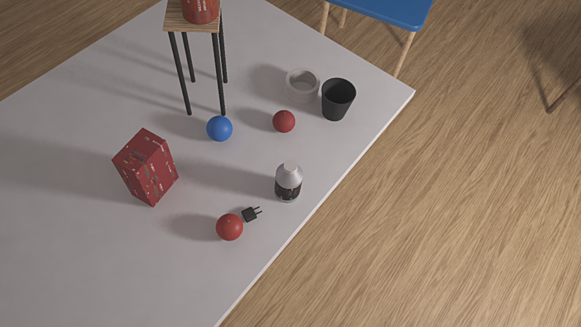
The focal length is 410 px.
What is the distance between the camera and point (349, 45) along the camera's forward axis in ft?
7.238

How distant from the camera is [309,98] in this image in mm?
1116

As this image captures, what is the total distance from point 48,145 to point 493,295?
5.206 ft

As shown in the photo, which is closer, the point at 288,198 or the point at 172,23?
the point at 172,23

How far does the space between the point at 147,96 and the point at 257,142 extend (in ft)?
1.091

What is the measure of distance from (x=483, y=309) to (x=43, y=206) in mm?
1496

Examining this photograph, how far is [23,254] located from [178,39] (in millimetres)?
707

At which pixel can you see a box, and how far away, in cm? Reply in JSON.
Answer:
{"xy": [146, 167], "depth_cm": 83.2}

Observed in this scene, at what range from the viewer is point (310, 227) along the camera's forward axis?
1653 mm

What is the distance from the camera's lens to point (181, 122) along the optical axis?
3.517 ft

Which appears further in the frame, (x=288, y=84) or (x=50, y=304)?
(x=288, y=84)

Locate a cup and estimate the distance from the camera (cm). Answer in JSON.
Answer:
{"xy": [338, 95], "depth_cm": 111.5}

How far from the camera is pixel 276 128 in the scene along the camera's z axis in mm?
1051

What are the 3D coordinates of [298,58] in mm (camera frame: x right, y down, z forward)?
(24, -316, 1222)

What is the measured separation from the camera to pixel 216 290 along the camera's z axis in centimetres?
86.0

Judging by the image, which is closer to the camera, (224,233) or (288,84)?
(224,233)

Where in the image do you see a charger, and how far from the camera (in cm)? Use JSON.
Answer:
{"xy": [249, 214], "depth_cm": 93.7}

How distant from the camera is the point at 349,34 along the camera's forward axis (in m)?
2.248

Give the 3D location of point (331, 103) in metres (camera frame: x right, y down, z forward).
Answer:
(0.104, -0.152, 1.031)

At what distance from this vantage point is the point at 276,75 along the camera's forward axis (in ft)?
3.872

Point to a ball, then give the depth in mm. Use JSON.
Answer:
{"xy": [219, 128], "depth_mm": 998}
